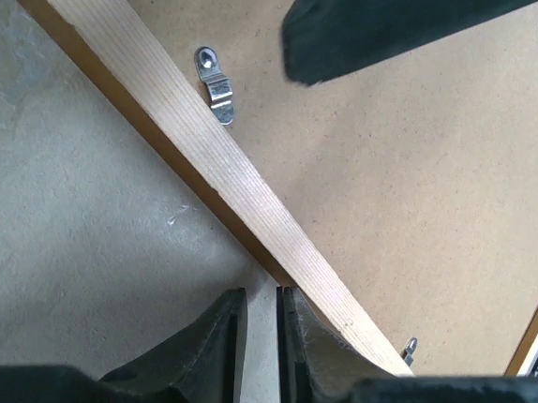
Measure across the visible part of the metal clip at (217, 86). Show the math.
Actual size ≈ 2.3 cm
Endpoints: (203, 46), (230, 122)
Size in pixels = √((230 − 203)² + (122 − 46)²) = 81 px
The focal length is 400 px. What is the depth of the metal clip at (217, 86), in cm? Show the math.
Depth = focal length × actual size / size in pixels = 400 × 2.3 / 81 = 11.4 cm
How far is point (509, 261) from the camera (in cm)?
26.4
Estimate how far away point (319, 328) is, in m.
0.10
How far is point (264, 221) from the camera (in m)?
0.13
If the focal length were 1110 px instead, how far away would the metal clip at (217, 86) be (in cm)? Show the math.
Depth = focal length × actual size / size in pixels = 1110 × 2.3 / 81 = 31.5 cm
